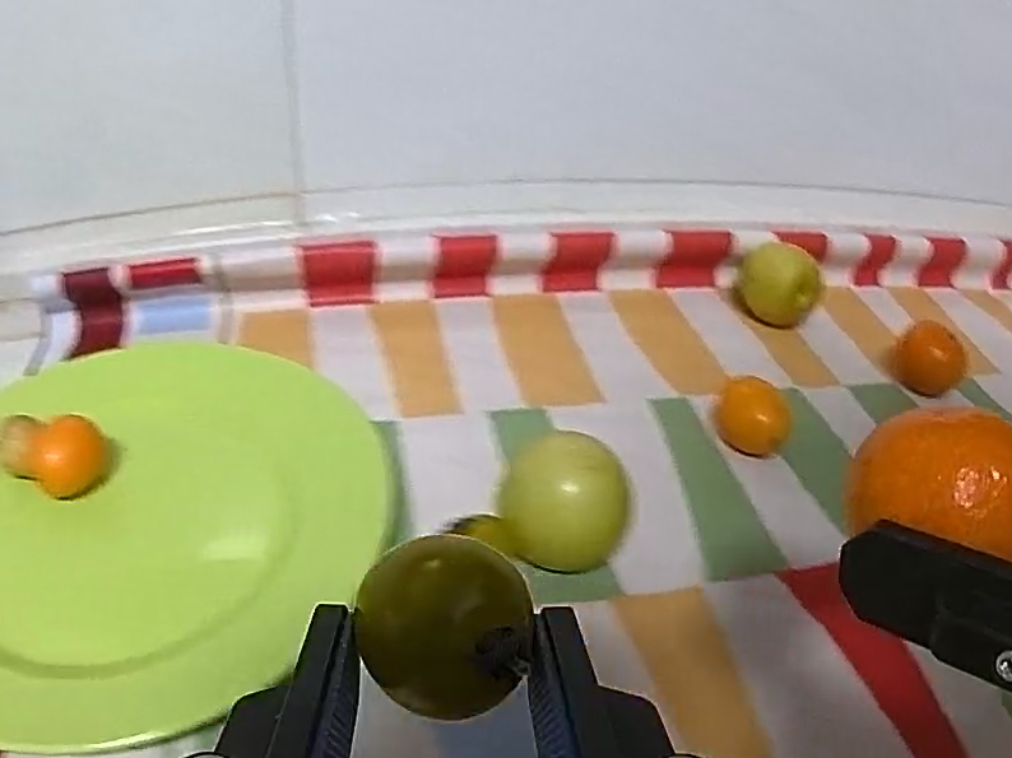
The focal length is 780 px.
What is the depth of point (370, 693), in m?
0.24
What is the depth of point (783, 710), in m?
0.23
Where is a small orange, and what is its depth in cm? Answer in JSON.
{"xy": [64, 452], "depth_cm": 28.7}
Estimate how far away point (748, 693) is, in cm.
23.4
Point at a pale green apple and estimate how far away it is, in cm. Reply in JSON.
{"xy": [561, 501], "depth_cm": 26.2}
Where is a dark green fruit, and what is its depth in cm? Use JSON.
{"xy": [444, 624], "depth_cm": 10.9}
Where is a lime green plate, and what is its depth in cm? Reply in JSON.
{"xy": [195, 584], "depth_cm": 26.7}
